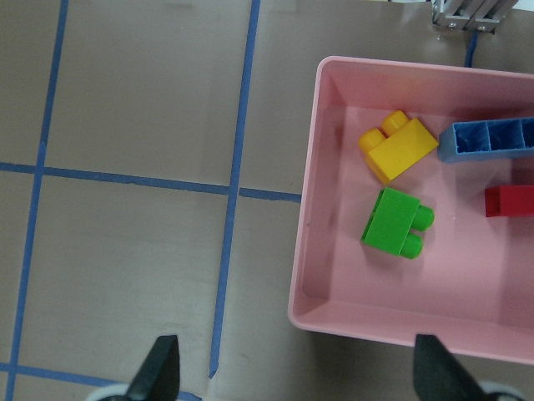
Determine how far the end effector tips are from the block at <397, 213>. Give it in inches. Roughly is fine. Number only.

10

